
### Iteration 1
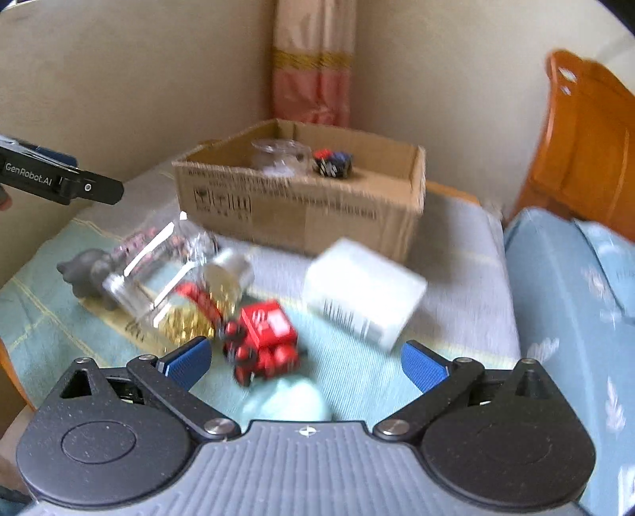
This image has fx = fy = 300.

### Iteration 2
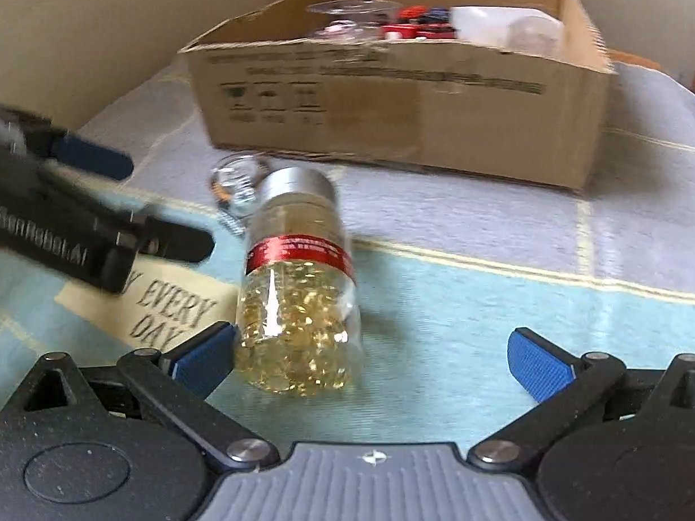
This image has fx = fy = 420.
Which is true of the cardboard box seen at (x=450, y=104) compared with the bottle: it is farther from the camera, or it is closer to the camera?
Farther.
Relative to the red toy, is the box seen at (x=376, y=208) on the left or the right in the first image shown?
Right.
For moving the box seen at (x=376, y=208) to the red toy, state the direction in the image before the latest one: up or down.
Down.
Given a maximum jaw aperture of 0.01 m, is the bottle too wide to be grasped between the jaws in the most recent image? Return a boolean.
True
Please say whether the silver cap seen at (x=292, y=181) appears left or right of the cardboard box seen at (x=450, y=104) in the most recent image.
Left.
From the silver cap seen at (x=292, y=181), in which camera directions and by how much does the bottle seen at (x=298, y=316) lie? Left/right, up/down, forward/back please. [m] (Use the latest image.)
0.011 m right, 0.044 m down, 0.048 m back.
